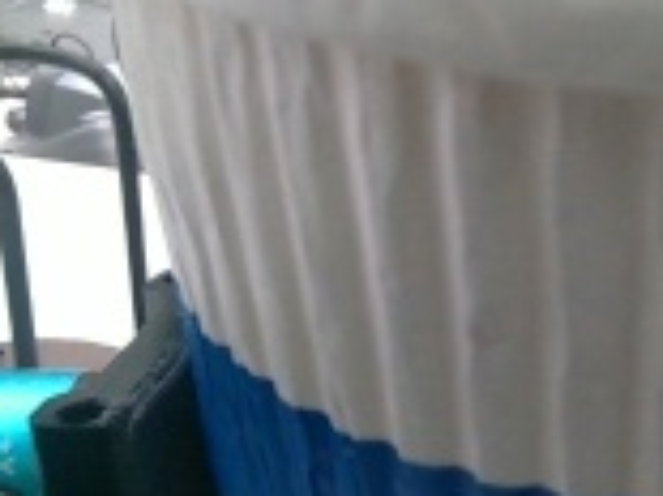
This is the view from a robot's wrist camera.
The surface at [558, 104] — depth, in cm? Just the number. 4.5
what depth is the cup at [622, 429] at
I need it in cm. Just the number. 5.4
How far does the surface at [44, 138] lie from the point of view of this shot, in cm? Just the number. 203.9
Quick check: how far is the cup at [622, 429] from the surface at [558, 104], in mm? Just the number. 21
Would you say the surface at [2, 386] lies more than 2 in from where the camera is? yes
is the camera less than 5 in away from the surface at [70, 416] yes
